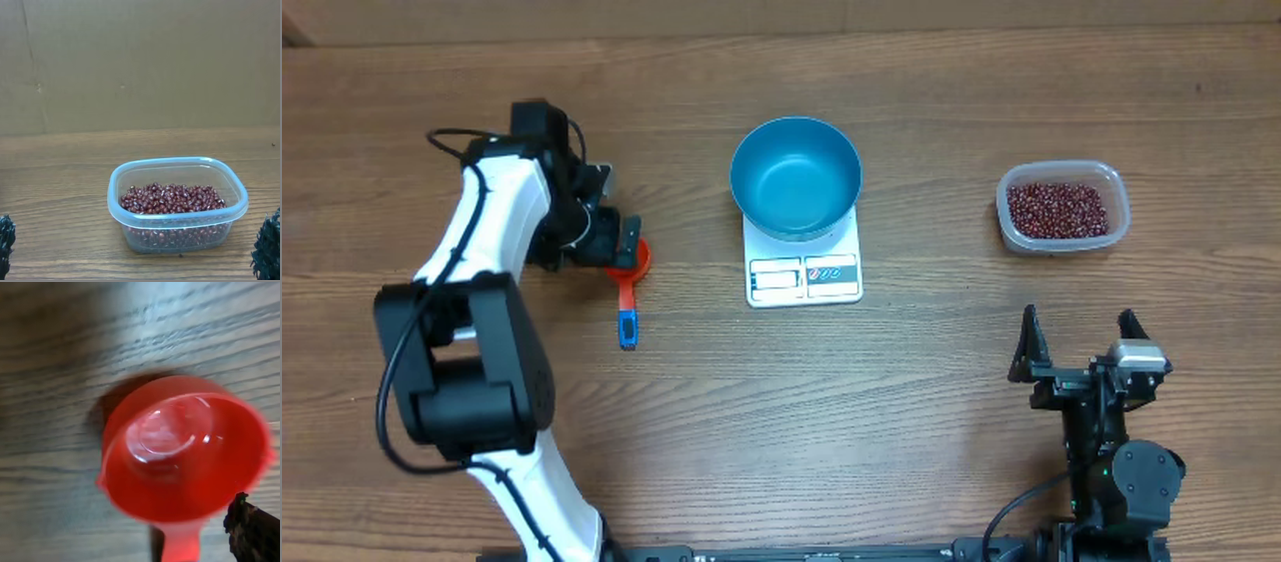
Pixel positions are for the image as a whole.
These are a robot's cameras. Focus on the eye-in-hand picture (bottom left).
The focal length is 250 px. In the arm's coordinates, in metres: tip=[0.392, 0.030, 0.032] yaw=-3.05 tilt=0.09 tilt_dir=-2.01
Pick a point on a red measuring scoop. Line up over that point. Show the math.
Red measuring scoop: pixel (184, 450)
Going straight down, the gripper lands at: (108, 498)
Gap right in the picture ≈ 0.038 m
Gap up in the picture ≈ 0.009 m
Picture right, in the arm's axes = (cos(yaw), sin(yaw)) = (cos(-3.05), sin(-3.05)) = (-0.996, -0.091)
Picture up, in the arm's axes = (-sin(yaw), cos(yaw)) = (0.091, -0.996)
Move = gap right · picture right + gap up · picture up = 0.038 · (-0.996, -0.091) + 0.009 · (0.091, -0.996) = (-0.037, -0.012) m
Goal = tip + move = (0.392, 0.030) + (-0.037, -0.012) = (0.355, 0.018) m
Length of the move = √((-0.037)² + (-0.012)²) = 0.039 m
Lined up to begin with (within 0.02 m)? 0.039 ≥ 0.02, so no
